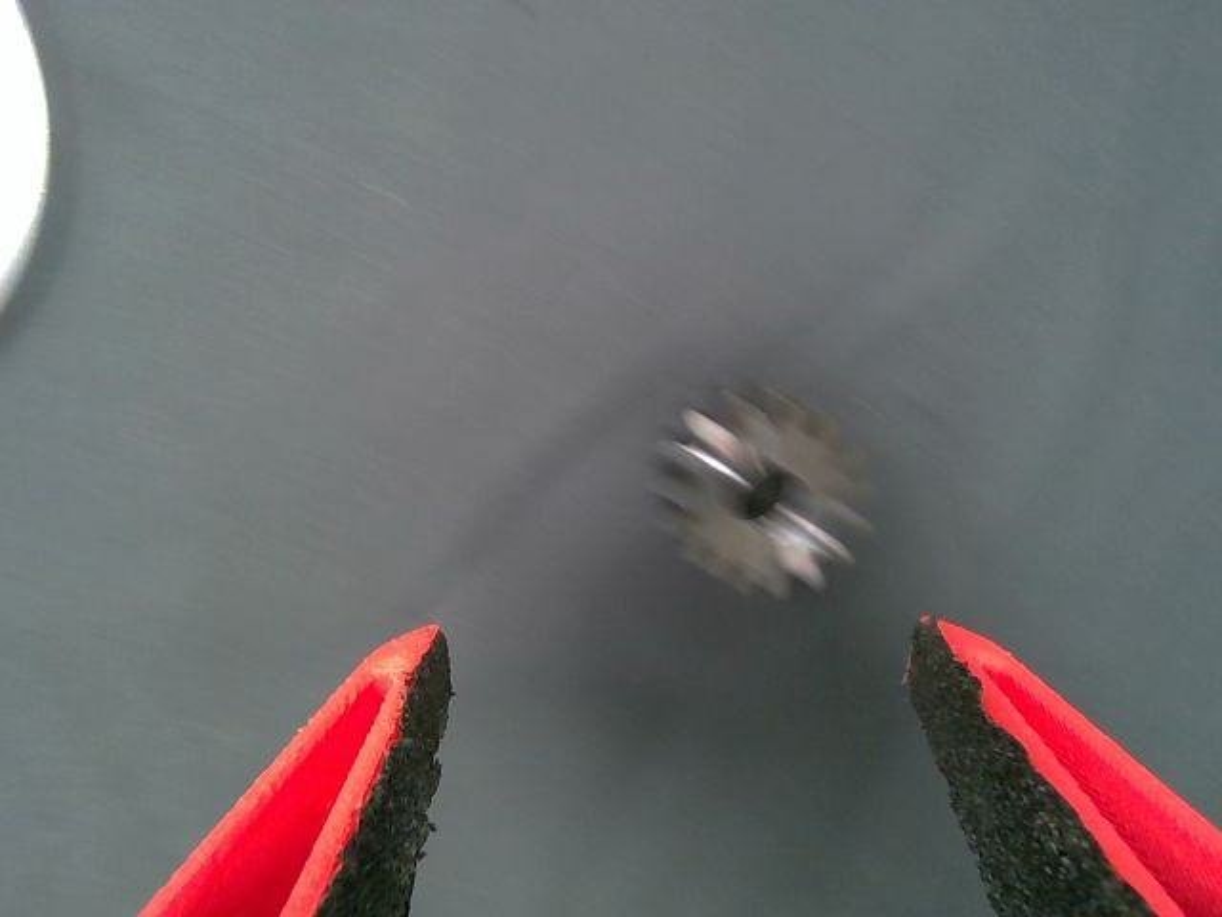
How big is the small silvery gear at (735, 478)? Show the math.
Physical span ≈ 5.2 cm
Opposite edges: (663, 443), (846, 534)
Apparent span = √((846 - 663)² + (534 - 443)²) = 204 px
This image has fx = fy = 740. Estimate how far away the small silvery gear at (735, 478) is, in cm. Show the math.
Distance = focal length × physical span / apparent span = 740 × 5.2 / 204 = 18.9 cm
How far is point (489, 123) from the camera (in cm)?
15.8
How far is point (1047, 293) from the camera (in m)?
0.175
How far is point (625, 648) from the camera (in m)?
0.186
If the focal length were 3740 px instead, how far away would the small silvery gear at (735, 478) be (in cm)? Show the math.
Distance = focal length × physical span / apparent span = 3740 × 5.2 / 204 = 95.3 cm
